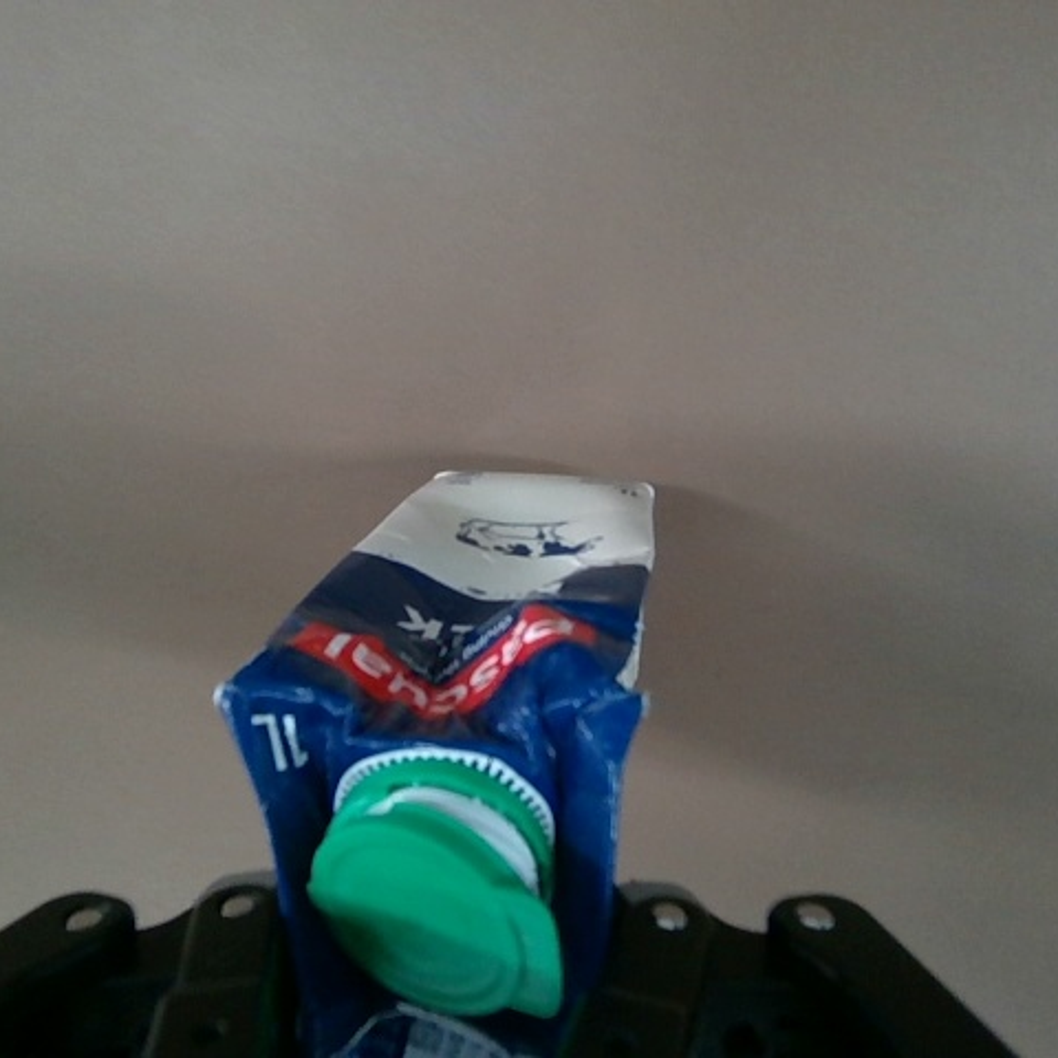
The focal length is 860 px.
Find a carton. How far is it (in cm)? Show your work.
Pixel: (466, 730)
Endpoints: (241, 752), (621, 779)
Size in pixels = sqrt((621 - 241)^2 + (779 - 752)^2) = 381 px
Real size: about 5.5 cm
Distance = focal length * real size / size in pixels = 860 * 5.5 / 381 = 12.4 cm
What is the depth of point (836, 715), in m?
0.344
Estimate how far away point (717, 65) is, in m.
0.281
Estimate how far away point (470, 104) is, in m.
0.293
